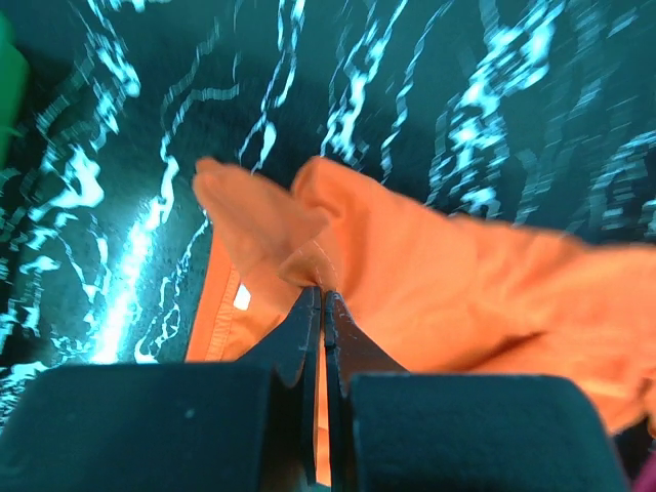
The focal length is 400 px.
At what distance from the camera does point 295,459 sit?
0.063 m

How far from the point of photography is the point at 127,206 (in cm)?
28.0

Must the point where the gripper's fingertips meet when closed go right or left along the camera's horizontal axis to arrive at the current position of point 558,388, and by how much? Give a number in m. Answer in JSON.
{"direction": "right", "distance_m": 0.021}

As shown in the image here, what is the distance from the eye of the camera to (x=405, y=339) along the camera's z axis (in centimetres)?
32.3

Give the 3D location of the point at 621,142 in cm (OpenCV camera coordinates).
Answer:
(26.4, -9.7, 35.7)

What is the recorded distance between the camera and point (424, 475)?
2.9 centimetres

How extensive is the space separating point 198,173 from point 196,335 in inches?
4.70

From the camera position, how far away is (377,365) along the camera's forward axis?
0.261 feet

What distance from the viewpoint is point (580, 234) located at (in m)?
0.360

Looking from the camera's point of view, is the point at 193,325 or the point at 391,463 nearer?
the point at 391,463

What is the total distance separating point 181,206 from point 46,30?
139 mm

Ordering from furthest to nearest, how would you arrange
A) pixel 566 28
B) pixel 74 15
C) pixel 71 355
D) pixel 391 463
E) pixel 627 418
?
pixel 627 418 → pixel 566 28 → pixel 71 355 → pixel 74 15 → pixel 391 463

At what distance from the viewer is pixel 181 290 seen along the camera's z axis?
0.967ft

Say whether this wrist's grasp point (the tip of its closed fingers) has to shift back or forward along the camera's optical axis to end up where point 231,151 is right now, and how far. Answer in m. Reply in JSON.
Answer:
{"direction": "forward", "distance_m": 0.140}

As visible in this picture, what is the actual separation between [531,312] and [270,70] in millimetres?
289

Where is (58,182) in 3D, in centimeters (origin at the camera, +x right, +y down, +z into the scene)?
(-18.4, -4.5, 26.9)

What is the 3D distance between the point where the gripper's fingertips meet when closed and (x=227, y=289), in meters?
0.166

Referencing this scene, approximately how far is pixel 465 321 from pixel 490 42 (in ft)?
0.749

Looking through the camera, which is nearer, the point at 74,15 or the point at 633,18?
the point at 74,15

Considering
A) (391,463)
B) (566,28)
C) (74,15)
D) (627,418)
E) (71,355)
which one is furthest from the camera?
(627,418)

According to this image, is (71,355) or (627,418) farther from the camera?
(627,418)

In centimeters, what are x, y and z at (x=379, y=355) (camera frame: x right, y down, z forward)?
(1.1, 2.3, 8.6)

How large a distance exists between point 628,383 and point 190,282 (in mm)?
402

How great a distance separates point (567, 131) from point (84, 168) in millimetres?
384

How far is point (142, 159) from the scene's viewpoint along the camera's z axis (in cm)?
27.8

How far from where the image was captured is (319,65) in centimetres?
29.5

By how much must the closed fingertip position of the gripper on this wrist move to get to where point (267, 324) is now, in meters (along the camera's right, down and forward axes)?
(-0.046, 0.038, 0.156)
